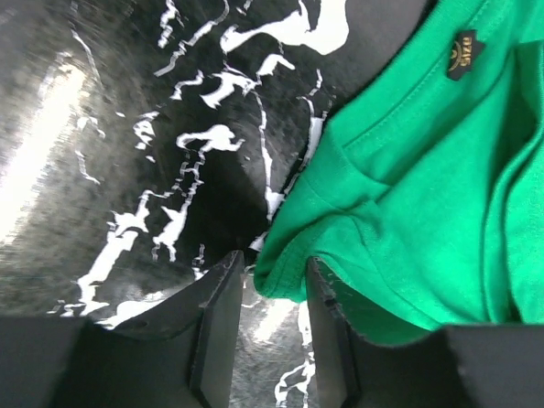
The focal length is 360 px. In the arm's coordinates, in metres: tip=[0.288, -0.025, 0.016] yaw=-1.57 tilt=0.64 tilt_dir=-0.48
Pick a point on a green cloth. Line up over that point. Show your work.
Green cloth: at (429, 197)
Where the gripper would land: (269, 261)
Gap right in the image ≈ 0.074 m
Gap up in the image ≈ 0.025 m
Image right, in the arm's axes = (cos(yaw), sin(yaw)) = (cos(-1.57), sin(-1.57)) = (0.001, -1.000)
Image up, in the arm's axes = (-sin(yaw), cos(yaw)) = (1.000, 0.001)
Move = gap right × image right + gap up × image up = 0.074 × (0.001, -1.000) + 0.025 × (1.000, 0.001) = (0.025, -0.074) m
New position = tip + move = (0.288, -0.025) + (0.025, -0.074) = (0.313, -0.099) m
Length of the move = √(0.025² + (-0.074)²) = 0.078 m
Lined up before moving (within 0.02 m)? 0.078 ≥ 0.02, so no
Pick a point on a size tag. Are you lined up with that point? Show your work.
Size tag: at (466, 48)
Where the gripper would land: (269, 261)
Gap right in the image ≈ 0.081 m
Gap up in the image ≈ 0.088 m
Image right, in the arm's axes = (cos(yaw), sin(yaw)) = (cos(-1.57), sin(-1.57)) = (0.001, -1.000)
Image up, in the arm's axes = (-sin(yaw), cos(yaw)) = (1.000, 0.001)
Move = gap right × image right + gap up × image up = 0.081 × (0.001, -1.000) + 0.088 × (1.000, 0.001) = (0.088, -0.081) m
New position = tip + move = (0.288, -0.025) + (0.088, -0.081) = (0.376, -0.106) m
Length of the move = √(0.088² + (-0.081)²) = 0.120 m
Lined up (within 0.02 m)? 0.120 ≥ 0.02, so no
